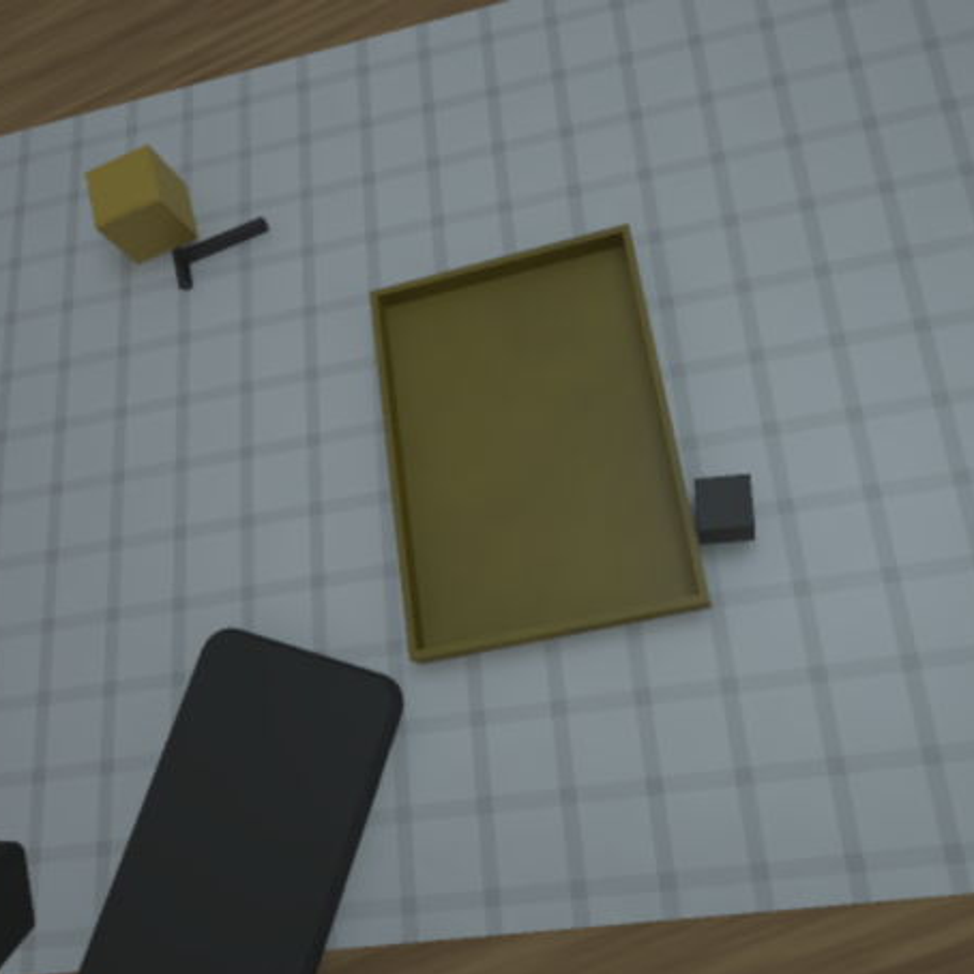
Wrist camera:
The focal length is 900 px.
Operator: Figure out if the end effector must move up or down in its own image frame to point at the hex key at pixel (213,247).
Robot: up
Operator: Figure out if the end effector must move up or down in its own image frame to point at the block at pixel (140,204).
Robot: up
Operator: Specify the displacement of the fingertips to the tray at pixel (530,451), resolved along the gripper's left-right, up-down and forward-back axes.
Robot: left: 10 mm, up: 5 mm, forward: 231 mm
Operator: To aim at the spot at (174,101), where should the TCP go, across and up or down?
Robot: left: 171 mm, up: 141 mm
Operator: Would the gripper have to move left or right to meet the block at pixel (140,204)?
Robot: left
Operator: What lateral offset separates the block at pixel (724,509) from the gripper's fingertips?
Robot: right: 52 mm
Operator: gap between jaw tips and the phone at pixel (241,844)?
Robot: 235 mm
